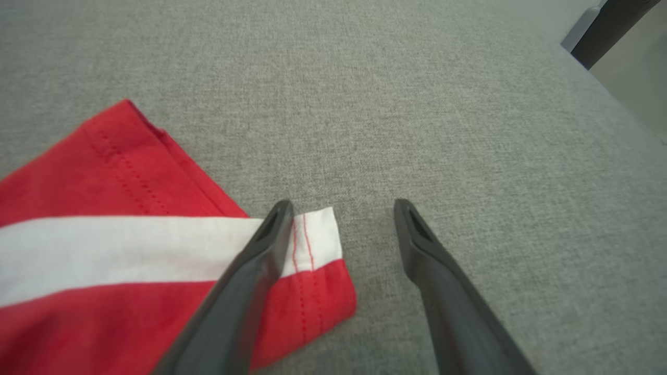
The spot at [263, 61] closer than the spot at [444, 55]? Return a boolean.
True
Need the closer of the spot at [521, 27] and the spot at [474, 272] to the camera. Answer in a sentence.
Measured from the camera, the closer of the spot at [521, 27] and the spot at [474, 272] is the spot at [474, 272].
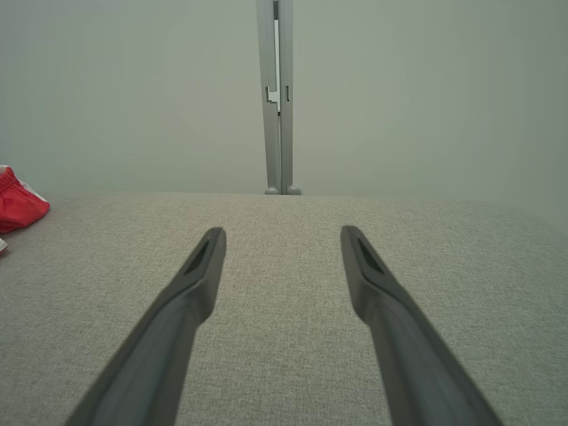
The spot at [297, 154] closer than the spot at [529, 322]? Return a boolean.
False
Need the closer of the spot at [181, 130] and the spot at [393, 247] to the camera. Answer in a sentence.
Measured from the camera, the closer of the spot at [181, 130] and the spot at [393, 247] is the spot at [393, 247].
